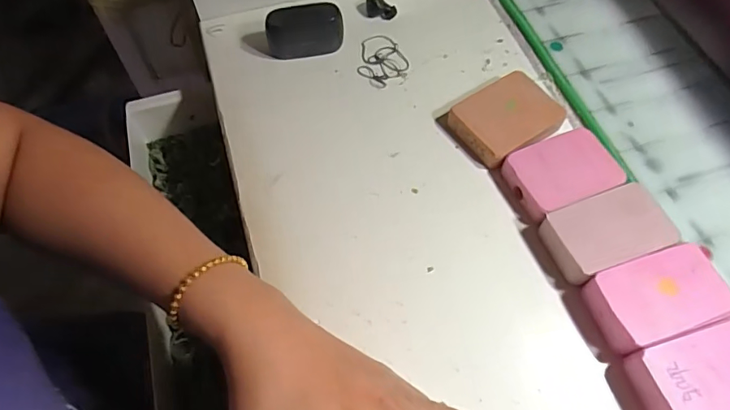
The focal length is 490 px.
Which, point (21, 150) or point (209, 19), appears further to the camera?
point (209, 19)

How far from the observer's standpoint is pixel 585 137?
0.344 metres

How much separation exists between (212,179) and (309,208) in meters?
0.163

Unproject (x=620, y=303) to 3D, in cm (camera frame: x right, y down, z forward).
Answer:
(14.5, 5.6, 28.0)

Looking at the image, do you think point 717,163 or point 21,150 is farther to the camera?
point 717,163

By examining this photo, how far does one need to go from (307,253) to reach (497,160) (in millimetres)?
146

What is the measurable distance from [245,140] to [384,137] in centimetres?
10.4

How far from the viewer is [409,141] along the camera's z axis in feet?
1.195

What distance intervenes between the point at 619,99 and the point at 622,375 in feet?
0.677

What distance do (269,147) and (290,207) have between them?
5.6 centimetres

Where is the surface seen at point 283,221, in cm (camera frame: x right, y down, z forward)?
(-5.5, 1.1, 33.0)

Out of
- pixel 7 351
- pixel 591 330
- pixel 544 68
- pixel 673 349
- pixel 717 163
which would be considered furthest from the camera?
pixel 544 68

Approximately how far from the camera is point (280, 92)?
15.40 inches

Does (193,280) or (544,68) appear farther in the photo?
(544,68)

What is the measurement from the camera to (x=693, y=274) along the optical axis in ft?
0.938

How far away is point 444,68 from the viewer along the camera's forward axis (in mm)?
402

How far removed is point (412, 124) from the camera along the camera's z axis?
370mm

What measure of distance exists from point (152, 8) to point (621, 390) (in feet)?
2.148

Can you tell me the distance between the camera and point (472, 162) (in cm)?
35.7

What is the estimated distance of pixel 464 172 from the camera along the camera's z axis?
35.3 cm

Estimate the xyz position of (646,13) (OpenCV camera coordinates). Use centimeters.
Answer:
(24.2, -16.5, 42.7)

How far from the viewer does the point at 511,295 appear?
30.8cm

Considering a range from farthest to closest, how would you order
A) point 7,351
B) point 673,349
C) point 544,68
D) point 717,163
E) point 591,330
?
point 544,68 > point 717,163 > point 591,330 > point 673,349 > point 7,351
